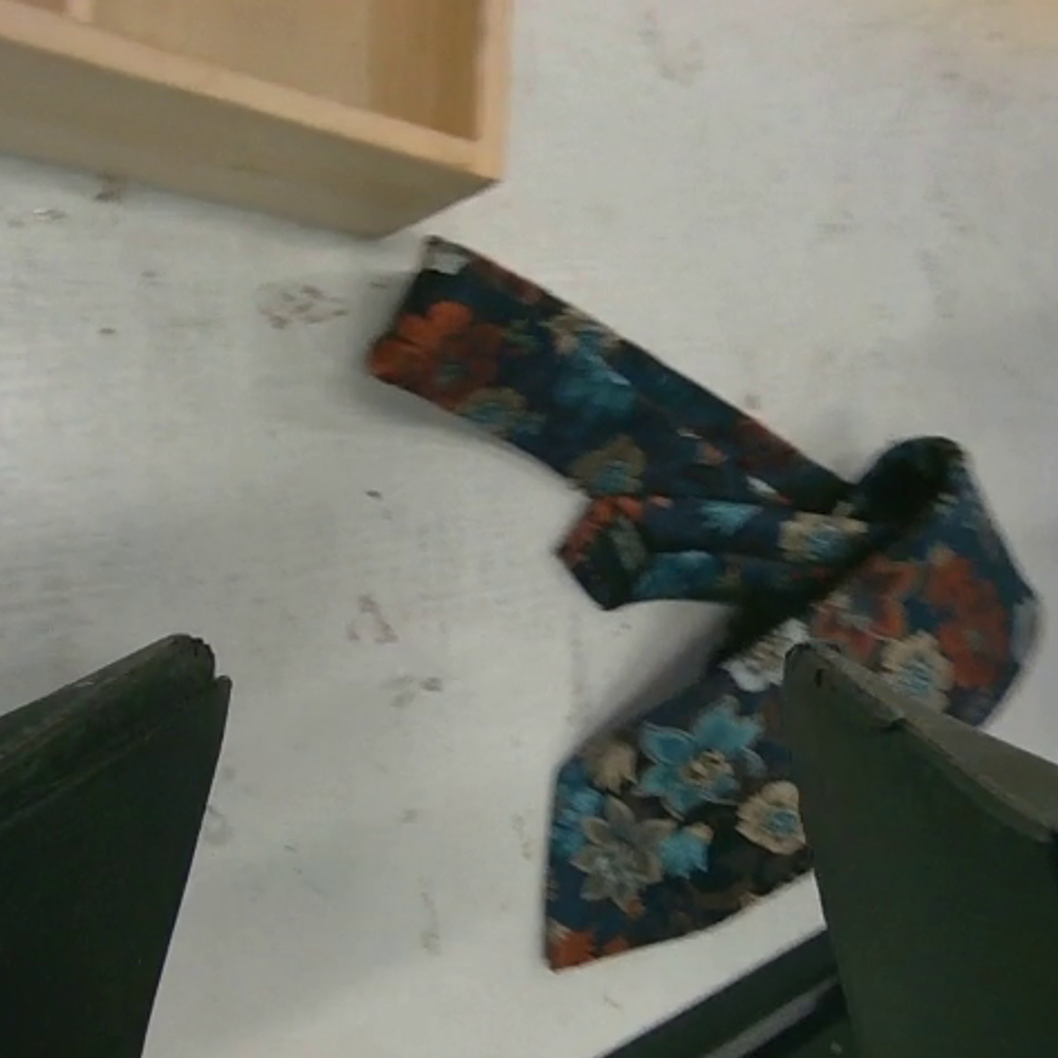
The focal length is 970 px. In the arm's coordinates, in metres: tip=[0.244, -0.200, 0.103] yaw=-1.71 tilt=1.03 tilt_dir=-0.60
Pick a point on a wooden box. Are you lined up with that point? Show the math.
Wooden box: at (314, 110)
Going straight down, the gripper lands at: (266, 614)
Gap right in the image ≈ -0.012 m (as if seen from straight overhead; perspective puts the point's pixel right of the landing spot)
Gap up in the image ≈ 0.096 m
Image right, in the arm's axes = (cos(yaw), sin(yaw)) = (cos(-1.71), sin(-1.71)) = (-0.139, -0.990)
Image up, in the arm's axes = (-sin(yaw), cos(yaw)) = (0.990, -0.139)
Move = gap right × image right + gap up × image up = -0.012 × (-0.139, -0.990) + 0.096 × (0.990, -0.139) = (0.097, -0.001) m
New position = tip + move = (0.244, -0.200) + (0.097, -0.001) = (0.341, -0.201) m
Distance to move = √(0.097² + (-0.001)²) = 0.097 m
Lined up (within 0.02 m)? 0.097 ≥ 0.02, so no
